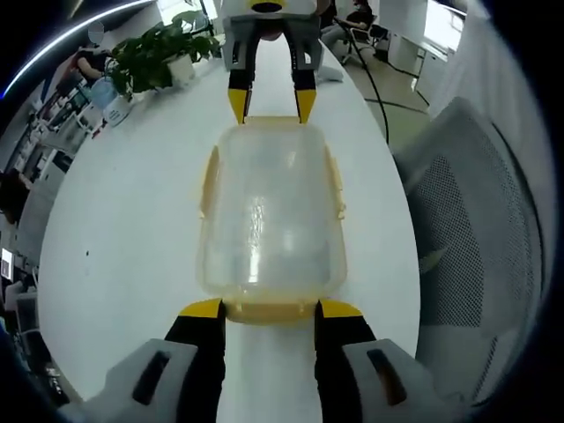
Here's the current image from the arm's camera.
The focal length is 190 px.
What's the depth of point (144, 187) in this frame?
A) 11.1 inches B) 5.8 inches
A) 11.1 inches
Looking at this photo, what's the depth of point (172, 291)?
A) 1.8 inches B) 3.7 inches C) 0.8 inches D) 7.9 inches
D) 7.9 inches
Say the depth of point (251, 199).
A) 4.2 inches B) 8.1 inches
B) 8.1 inches
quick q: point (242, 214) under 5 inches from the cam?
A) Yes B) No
B) No
